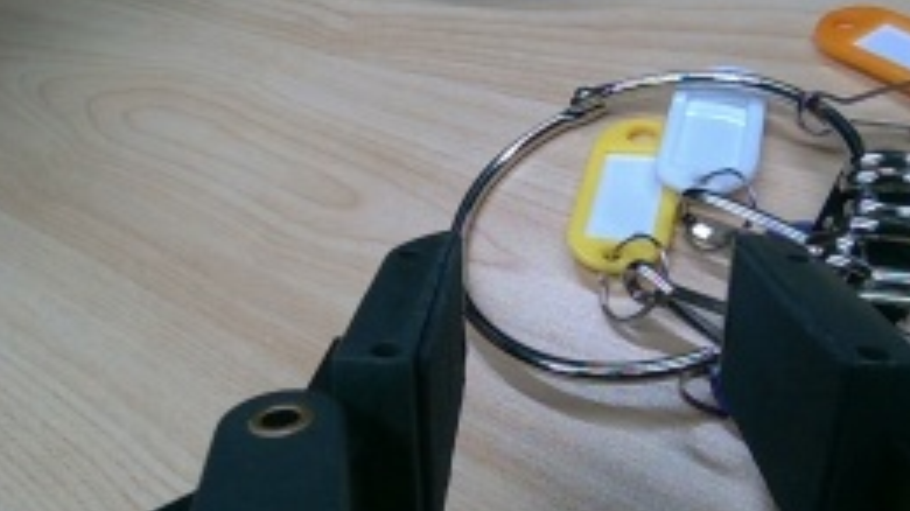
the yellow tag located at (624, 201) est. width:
0.022 m.
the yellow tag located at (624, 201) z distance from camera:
0.165 m.
